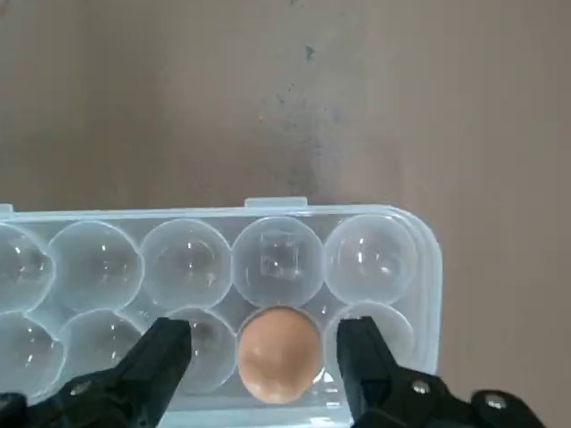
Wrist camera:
Before I do anything, I need to know how wide the egg is.
=> 41 mm
Let me know the depth of the egg.
=> 166 mm
